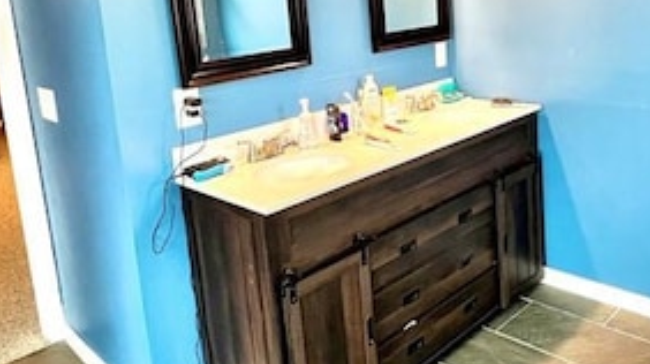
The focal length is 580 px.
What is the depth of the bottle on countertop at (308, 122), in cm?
225.2
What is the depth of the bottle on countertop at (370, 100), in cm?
245.9
